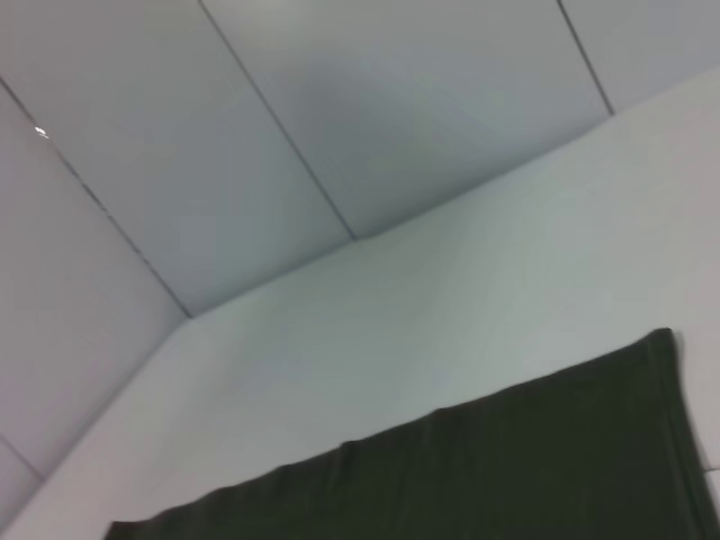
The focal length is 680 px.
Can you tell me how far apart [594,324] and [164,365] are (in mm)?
709

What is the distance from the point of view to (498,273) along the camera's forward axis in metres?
0.64

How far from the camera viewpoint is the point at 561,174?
0.76 metres

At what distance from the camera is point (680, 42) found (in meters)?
0.74

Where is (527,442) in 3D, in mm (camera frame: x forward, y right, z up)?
(417, 98, -104)

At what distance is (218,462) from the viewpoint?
2.106 feet

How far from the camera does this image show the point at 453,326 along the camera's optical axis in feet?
1.97

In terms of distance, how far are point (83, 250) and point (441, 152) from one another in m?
0.56

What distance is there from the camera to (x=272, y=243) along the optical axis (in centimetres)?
102.9

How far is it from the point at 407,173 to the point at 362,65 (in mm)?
150

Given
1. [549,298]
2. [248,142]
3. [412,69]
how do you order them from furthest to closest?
[248,142] > [412,69] > [549,298]

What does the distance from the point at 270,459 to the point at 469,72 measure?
19.86 inches

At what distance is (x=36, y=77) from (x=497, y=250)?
2.390ft

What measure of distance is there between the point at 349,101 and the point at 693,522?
0.68 metres

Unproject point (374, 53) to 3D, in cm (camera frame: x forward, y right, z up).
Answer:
(83.7, 0.9, 26.9)

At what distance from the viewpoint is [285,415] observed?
25.37 inches

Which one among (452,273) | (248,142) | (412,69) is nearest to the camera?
(452,273)

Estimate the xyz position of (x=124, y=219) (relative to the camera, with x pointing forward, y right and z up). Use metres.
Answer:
(1.087, -0.385, 0.084)

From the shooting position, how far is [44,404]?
925mm

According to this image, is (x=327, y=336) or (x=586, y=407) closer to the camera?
(x=586, y=407)

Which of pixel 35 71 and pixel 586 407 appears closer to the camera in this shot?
pixel 586 407

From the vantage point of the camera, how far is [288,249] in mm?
1026

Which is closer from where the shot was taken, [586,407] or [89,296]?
[586,407]
